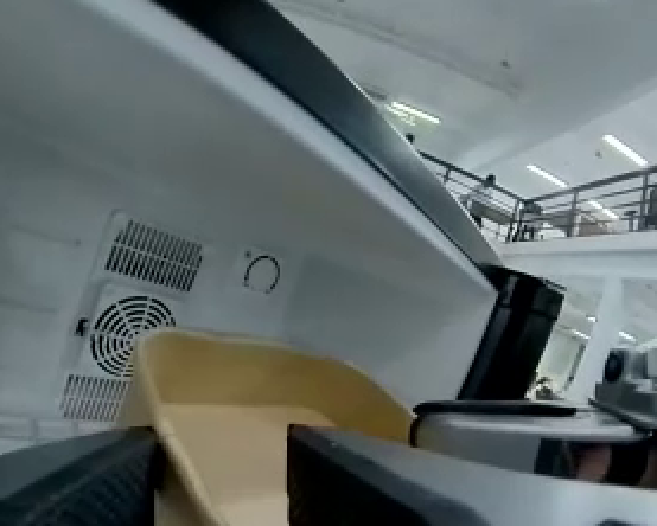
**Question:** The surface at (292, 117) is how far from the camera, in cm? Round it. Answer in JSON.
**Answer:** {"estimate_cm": 10}

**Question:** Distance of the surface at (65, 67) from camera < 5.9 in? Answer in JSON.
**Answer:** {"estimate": true}

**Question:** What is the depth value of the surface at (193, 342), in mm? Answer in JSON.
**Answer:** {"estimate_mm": 129}

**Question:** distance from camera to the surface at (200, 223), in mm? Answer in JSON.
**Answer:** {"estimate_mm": 309}

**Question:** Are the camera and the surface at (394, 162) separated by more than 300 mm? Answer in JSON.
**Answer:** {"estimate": false}

